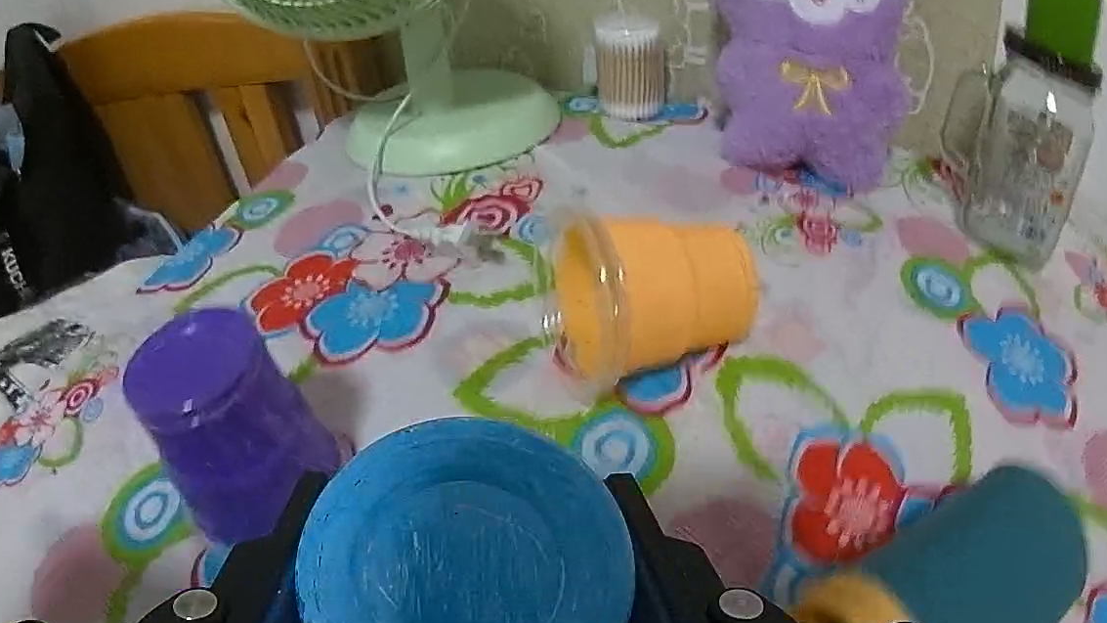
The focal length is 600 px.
Query: How far into the scene is the purple cup at (x=234, y=431), counting from the camera (centimeters)?
Result: Its depth is about 18.5 cm.
Query: teleop here, will the orange cup at (x=642, y=294) fit between the pads at 2.4 cm open?
Result: no
